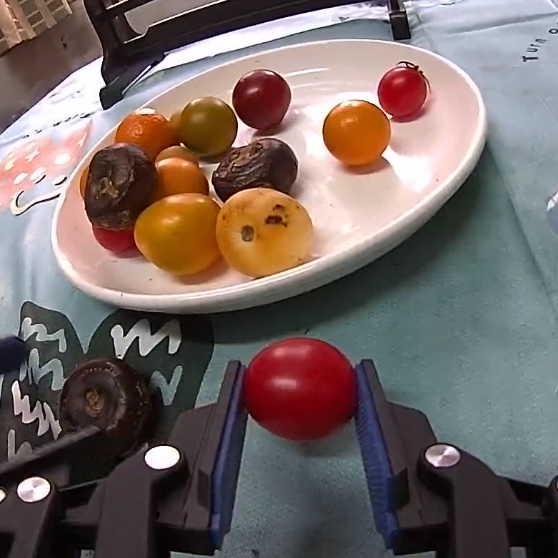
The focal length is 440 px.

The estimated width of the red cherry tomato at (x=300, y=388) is 2.9 cm.
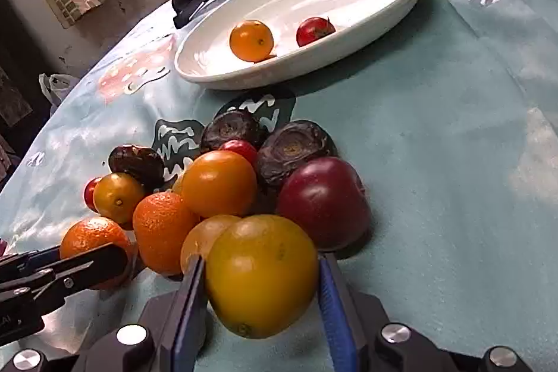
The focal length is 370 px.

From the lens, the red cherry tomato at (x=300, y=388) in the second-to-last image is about 10.6 cm away.
